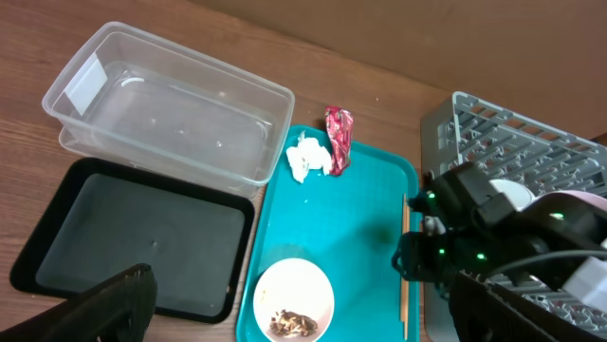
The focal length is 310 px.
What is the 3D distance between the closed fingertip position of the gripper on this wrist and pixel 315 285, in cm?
41.4

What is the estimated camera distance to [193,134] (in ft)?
1.780

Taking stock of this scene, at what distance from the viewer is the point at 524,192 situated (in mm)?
587

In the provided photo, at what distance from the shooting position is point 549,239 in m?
0.272

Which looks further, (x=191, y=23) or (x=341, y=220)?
(x=191, y=23)

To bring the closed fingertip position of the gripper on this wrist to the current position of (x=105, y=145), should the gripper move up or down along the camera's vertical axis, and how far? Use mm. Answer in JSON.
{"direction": "up", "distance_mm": 71}

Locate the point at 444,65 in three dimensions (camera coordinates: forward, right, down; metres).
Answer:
(0.737, 0.336, -0.257)

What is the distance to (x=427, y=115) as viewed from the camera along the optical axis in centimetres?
72.1

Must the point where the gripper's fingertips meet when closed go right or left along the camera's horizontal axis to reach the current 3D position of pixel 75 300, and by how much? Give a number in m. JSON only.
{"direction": "left", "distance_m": 0.050}

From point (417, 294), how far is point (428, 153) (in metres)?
0.297

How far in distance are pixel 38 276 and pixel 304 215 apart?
0.385 metres

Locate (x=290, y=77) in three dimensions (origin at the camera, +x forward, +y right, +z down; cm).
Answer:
(66.7, -3.0, -20.4)

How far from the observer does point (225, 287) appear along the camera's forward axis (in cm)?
46.4

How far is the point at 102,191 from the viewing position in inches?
18.20

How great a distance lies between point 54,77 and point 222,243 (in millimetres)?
393

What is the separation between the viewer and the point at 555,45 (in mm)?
650

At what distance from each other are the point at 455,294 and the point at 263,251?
1.428ft

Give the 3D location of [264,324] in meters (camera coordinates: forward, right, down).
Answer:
(0.440, -0.058, 0.218)

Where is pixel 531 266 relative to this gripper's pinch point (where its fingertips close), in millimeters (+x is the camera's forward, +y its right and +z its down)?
(185, 210, 53)

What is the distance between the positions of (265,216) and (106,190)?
245mm

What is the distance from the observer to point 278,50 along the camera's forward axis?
2.252ft

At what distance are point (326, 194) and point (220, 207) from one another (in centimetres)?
19.4

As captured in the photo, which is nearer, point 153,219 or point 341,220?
point 153,219

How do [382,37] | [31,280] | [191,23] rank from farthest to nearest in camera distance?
[382,37]
[191,23]
[31,280]

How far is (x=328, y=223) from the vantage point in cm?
55.8

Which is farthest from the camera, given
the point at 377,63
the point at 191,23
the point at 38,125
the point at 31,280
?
the point at 377,63
